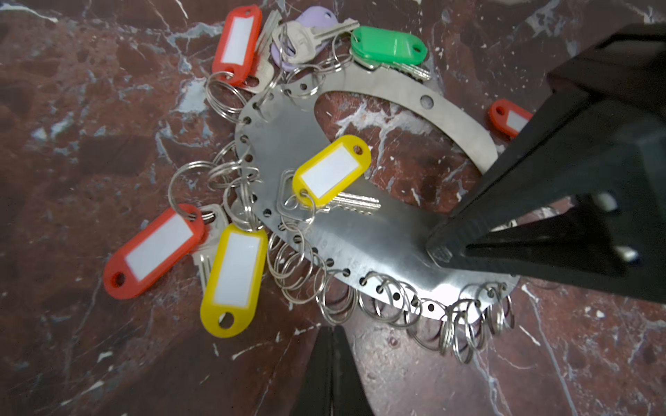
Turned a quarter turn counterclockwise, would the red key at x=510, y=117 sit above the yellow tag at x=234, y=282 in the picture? yes
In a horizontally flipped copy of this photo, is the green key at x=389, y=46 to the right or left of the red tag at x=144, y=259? left
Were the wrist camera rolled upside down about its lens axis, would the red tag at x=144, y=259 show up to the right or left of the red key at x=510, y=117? right
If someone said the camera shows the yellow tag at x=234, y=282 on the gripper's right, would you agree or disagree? disagree
